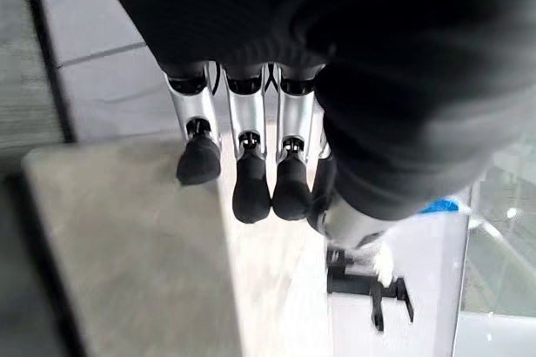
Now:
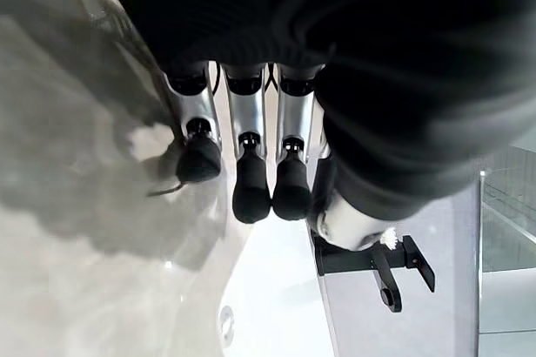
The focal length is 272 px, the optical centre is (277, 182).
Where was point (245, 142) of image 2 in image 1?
on the gripper
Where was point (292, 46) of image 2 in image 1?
on the gripper
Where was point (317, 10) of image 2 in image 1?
on the gripper
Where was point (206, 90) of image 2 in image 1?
on the gripper
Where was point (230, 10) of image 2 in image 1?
on the gripper
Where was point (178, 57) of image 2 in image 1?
on the gripper
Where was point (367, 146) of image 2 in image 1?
on the gripper
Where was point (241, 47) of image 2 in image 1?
on the gripper
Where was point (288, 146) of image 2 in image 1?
on the gripper
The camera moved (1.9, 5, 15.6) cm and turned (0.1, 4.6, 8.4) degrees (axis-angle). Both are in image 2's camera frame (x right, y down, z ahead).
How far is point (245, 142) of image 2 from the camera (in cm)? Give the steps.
Same point in image 1: it moves with the camera, so can't triangulate
Depth ≈ 14.5 cm
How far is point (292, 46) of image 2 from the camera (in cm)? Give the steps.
Same point in image 1: it moves with the camera, so can't triangulate
Depth ≈ 6.4 cm
